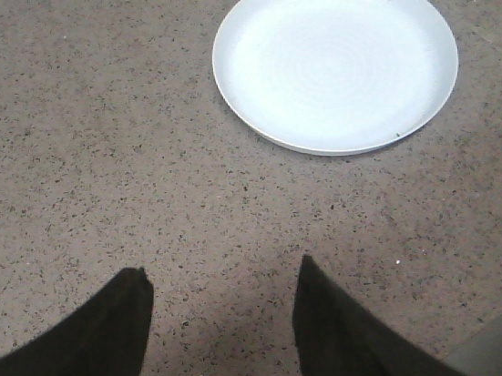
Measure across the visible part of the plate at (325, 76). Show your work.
Real size ≈ 17.7 cm
Opposite edges: (215, 77), (455, 77)
Apparent size = 455 - 215 = 240 px
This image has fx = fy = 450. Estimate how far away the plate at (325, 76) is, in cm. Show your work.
Distance = focal length × real size / apparent size = 450 × 17.7 / 240 = 33.2 cm
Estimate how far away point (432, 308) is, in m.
0.274
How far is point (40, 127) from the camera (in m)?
0.363
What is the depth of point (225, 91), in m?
0.339
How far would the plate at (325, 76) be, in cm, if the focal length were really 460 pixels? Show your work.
Distance = focal length × real size / apparent size = 460 × 17.7 / 240 = 33.9 cm
